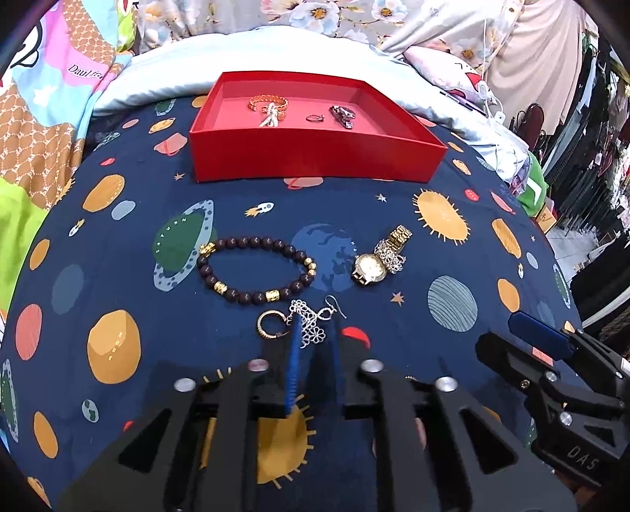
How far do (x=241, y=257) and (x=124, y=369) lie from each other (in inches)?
4.14

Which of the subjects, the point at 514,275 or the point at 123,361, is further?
the point at 514,275

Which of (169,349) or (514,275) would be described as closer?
(169,349)

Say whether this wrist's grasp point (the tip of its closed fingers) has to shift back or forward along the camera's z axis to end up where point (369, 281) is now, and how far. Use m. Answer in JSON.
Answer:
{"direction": "forward", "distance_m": 0.024}

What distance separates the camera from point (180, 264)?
141 mm

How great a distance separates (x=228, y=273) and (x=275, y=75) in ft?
1.091

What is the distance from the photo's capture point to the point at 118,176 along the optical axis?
18.0 cm

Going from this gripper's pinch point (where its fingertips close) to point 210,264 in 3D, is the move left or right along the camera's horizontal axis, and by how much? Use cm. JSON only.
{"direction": "left", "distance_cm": 6.6}

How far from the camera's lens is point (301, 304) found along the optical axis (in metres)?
0.141

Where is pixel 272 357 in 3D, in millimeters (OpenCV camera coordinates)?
(-16, 38, 85)

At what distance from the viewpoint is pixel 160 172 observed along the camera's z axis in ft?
0.619

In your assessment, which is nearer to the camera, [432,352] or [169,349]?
[169,349]

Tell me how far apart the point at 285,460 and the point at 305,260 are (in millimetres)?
121

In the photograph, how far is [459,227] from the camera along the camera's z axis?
0.211 m

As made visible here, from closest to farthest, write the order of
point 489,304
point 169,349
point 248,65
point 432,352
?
point 169,349 → point 432,352 → point 489,304 → point 248,65

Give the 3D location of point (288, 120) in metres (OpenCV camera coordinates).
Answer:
(-0.035, -0.175, 0.279)

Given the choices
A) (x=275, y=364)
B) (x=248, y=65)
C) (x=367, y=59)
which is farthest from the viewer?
(x=367, y=59)

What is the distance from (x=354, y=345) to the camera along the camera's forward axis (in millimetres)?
92

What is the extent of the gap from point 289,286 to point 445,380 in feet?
0.329

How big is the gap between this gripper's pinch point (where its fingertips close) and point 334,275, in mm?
37

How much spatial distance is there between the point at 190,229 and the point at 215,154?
62mm

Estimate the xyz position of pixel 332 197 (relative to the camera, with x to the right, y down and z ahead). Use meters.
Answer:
(0.014, -0.048, 0.197)

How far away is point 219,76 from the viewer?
0.253 metres

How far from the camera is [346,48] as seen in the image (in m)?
0.737

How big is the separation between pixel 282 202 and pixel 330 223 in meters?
0.041

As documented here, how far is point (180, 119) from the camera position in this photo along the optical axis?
0.260 m

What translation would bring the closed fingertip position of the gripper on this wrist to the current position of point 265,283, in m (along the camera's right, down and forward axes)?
(-0.030, -0.018, 0.014)
